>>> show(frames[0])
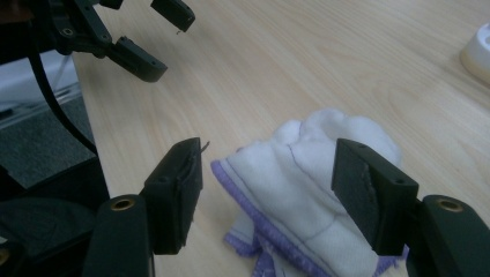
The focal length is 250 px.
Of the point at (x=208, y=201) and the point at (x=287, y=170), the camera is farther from the point at (x=208, y=201).
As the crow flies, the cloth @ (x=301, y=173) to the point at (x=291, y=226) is 0.030 metres.
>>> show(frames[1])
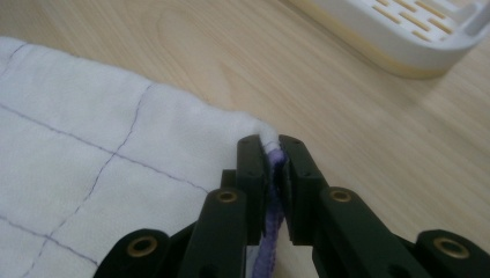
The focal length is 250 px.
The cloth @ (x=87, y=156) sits 0.136 metres from the camera.
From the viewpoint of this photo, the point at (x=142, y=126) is 0.136 metres away.
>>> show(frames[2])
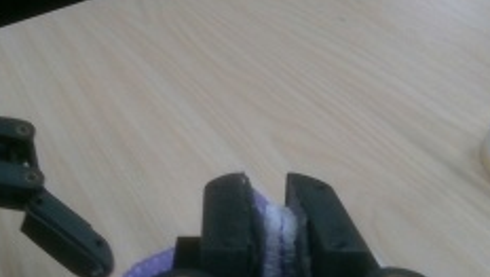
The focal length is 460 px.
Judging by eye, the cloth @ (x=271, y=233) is 0.088 metres from the camera.
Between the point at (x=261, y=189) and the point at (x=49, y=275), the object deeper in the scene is the point at (x=261, y=189).
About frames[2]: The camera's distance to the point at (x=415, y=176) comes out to 0.306 metres.
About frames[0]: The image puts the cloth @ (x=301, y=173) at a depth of 0.140 metres.
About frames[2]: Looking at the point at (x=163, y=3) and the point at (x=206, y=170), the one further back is the point at (x=163, y=3).
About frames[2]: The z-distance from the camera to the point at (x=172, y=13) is 0.461 metres.
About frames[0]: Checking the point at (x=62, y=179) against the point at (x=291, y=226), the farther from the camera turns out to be the point at (x=62, y=179).
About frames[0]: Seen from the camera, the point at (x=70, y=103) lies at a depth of 1.062 metres.
